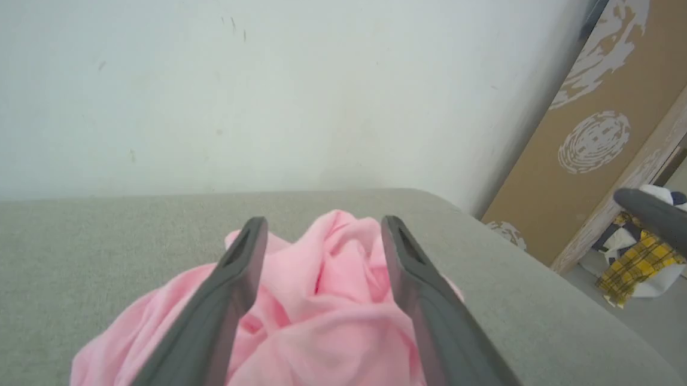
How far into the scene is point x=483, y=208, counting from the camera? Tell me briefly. Point x=483, y=208 appears at a camera distance of 1.087 metres.
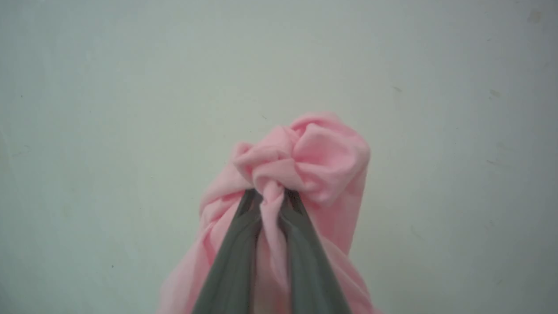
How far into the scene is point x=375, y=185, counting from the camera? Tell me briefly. Point x=375, y=185 appears at a camera distance of 0.324 metres.
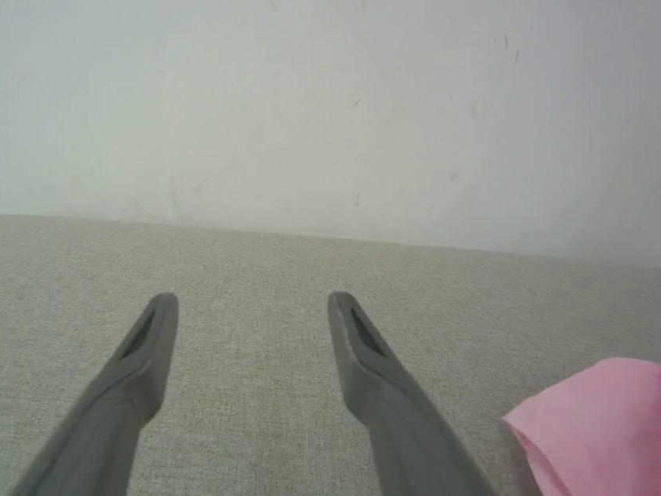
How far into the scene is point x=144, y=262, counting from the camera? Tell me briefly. Point x=144, y=262 appears at a camera distance of 0.325 metres.
